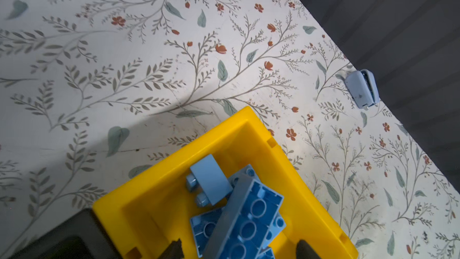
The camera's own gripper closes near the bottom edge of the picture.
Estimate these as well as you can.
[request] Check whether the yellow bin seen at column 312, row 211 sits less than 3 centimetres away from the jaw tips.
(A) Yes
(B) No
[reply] B
